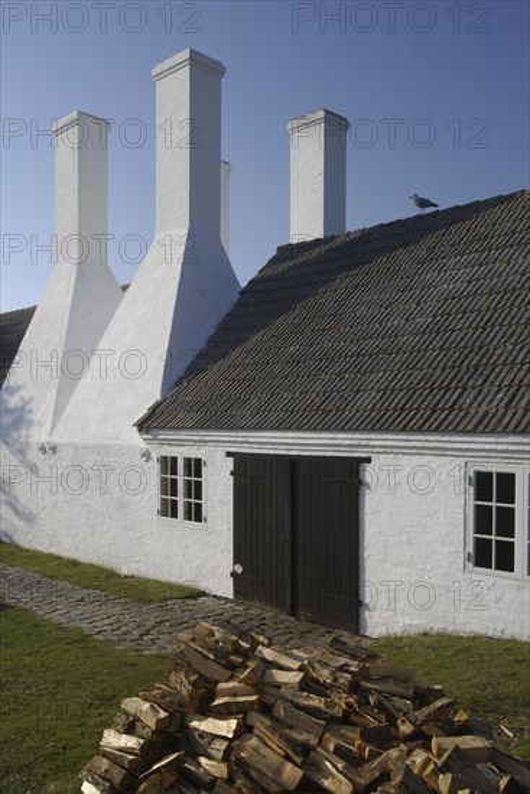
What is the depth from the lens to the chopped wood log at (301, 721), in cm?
510.4
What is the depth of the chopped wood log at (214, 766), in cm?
505.1
